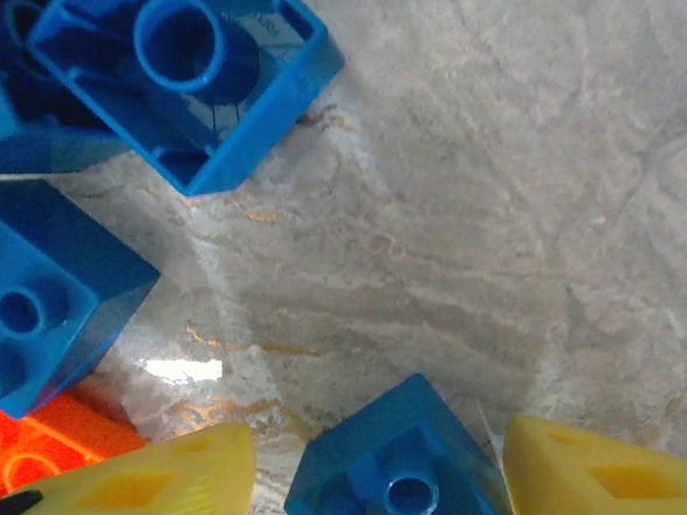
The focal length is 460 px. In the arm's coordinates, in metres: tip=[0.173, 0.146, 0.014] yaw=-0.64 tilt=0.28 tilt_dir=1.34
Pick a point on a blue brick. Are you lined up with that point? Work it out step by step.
Blue brick: at (398, 478)
Where the gripper would land: (380, 441)
Error right in the image ≈ 0.005 m
Error up in the image ≈ 0.004 m
Image right, in the arm's axes = (cos(yaw), sin(yaw)) = (cos(-0.64), sin(-0.64)) = (0.802, -0.597)
Image up, in the arm's axes = (-sin(yaw), cos(yaw)) = (0.597, 0.802)
Move = error right * image right + error up * image up = 0.005 * (0.802, -0.597) + 0.004 * (0.597, 0.802) = (0.006, 0.000) m
Target = tip + move = (0.173, 0.146) + (0.006, 0.000) = (0.179, 0.146) m
Length of the move = sqrt(0.006^2 + 0.000^2) = 0.006 m
Lined up (within 0.02 m)? 0.006 < 0.02, so yes
